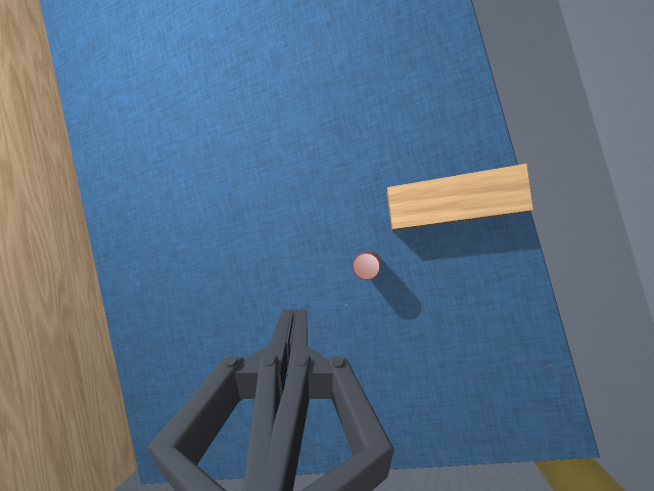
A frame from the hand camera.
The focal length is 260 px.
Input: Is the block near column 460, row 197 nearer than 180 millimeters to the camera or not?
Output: Nope.
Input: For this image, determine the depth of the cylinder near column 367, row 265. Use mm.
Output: About 274 millimeters.
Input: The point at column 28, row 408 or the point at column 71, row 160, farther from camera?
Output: The point at column 71, row 160.
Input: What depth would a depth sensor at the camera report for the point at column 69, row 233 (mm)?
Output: About 470 millimeters.
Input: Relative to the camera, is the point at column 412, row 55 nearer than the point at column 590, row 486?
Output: Yep.
